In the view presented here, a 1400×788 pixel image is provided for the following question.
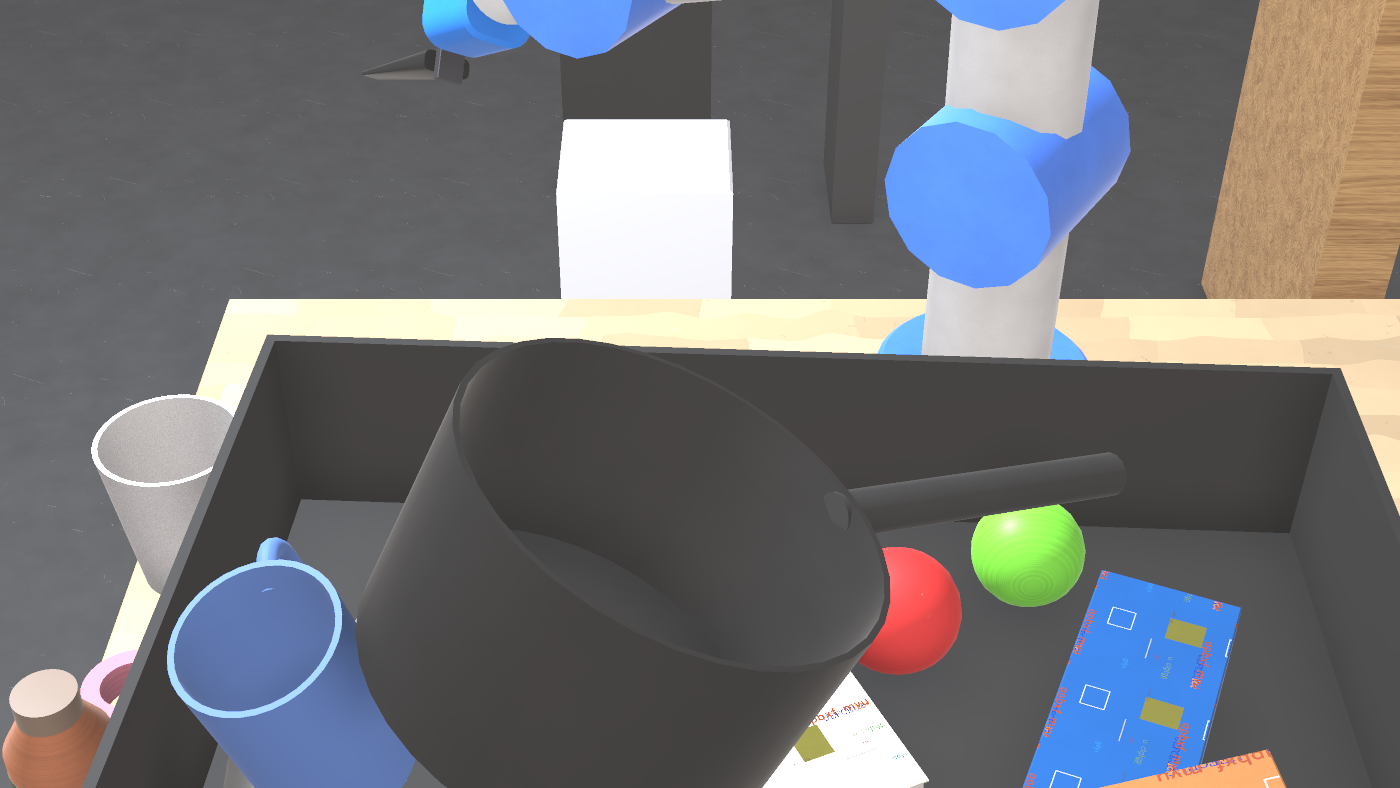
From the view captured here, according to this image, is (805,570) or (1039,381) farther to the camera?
(1039,381)

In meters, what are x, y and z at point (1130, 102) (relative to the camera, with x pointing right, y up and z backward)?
(0.738, 0.500, -3.101)

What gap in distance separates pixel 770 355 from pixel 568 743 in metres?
0.366

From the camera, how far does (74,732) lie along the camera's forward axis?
32.55 inches

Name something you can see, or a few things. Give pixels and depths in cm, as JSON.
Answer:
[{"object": "pot", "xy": [653, 550], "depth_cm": 87.3}, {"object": "mug", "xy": [268, 658], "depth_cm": 81.8}]

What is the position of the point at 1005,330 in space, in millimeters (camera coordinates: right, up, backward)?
(183, 38, -1084)

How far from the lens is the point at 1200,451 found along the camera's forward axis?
103.5cm

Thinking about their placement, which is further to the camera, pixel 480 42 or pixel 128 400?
pixel 128 400

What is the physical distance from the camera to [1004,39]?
97.5cm

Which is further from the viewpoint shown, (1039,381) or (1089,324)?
(1089,324)

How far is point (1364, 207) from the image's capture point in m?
2.111

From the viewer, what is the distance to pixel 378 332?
4.042 feet

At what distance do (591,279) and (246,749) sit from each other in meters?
1.548

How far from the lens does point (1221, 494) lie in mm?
1053

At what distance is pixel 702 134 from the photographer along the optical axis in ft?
7.564

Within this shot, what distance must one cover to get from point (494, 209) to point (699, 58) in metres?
0.400

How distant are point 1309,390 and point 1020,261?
17.4 centimetres

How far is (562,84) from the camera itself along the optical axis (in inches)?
107.09
